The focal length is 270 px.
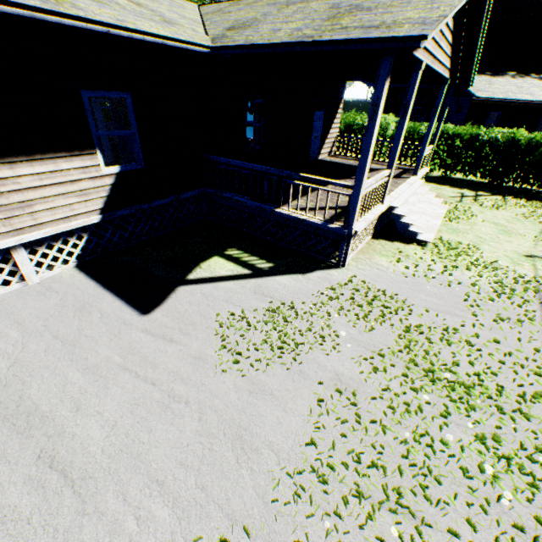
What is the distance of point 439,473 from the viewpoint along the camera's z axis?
10.2ft

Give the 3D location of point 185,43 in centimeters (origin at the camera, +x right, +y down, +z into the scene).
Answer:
(-170, -454, 541)

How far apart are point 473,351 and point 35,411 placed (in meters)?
6.73

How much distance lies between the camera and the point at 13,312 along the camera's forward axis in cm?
506

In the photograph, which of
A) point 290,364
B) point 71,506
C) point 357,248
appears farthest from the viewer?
point 357,248

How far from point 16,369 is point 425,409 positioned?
6.02 metres

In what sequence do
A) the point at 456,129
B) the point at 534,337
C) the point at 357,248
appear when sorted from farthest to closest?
the point at 456,129 > the point at 357,248 > the point at 534,337

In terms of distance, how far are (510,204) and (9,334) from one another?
58.8ft

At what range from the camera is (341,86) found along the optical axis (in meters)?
13.8

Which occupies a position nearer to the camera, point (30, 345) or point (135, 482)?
point (135, 482)

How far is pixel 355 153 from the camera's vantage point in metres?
18.8

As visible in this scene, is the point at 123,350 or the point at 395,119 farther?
the point at 395,119

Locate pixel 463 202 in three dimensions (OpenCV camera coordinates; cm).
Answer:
(881, -312, 1240)

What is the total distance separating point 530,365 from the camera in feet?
15.1

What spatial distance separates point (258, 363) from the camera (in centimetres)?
435

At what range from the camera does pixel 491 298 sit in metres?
6.09

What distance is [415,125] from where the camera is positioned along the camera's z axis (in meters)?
16.2

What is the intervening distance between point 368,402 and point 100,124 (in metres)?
13.0

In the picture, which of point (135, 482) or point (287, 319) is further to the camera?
point (287, 319)

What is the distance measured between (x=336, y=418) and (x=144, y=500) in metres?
2.38

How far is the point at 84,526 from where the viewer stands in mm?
2645

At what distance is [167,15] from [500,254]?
11245mm

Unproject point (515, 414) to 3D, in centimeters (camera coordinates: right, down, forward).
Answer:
(347, 204, 384)
